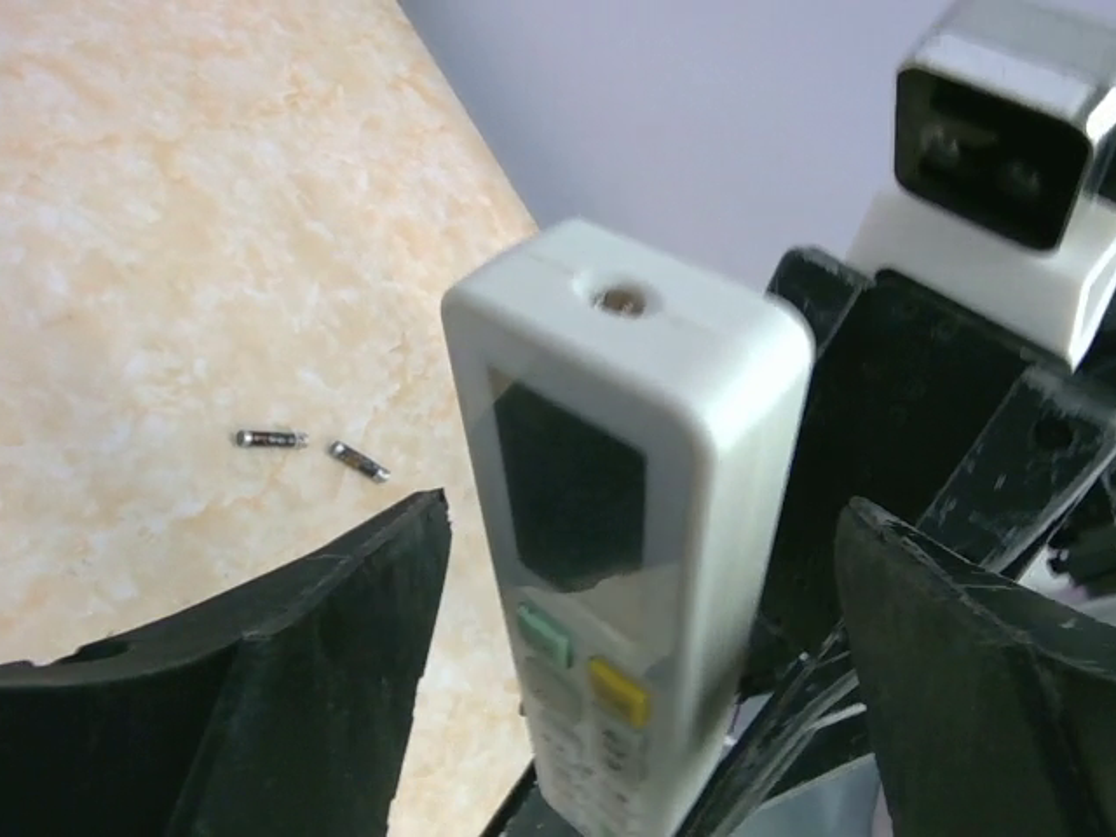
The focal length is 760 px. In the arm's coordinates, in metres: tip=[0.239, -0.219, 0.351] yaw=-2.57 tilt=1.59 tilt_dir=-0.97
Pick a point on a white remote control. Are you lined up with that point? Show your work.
White remote control: at (630, 365)
Spot straight below the gripper: (67, 822)
Gap right in the image ≈ -0.054 m (measured in the arm's xy plane; from this camera angle, the point appears right of the landing spot)
Gap up in the image ≈ -0.034 m (measured in the arm's xy plane; from this camera angle, the point appears above the landing spot)
Image right, in the arm's axes = (cos(yaw), sin(yaw)) = (cos(-2.57), sin(-2.57)) = (-0.841, -0.541)
Image up, in the arm's axes = (-sin(yaw), cos(yaw)) = (0.541, -0.841)
Move = gap right × image right + gap up × image up = -0.054 × (-0.841, -0.541) + (-0.034) × (0.541, -0.841) = (0.027, 0.058) m
New position = tip + move = (0.239, -0.219) + (0.027, 0.058) = (0.266, -0.161) m
Length of the move = √(0.027² + 0.058²) = 0.064 m
Lined up (within 0.02 m)? 0.064 ≥ 0.02, so no
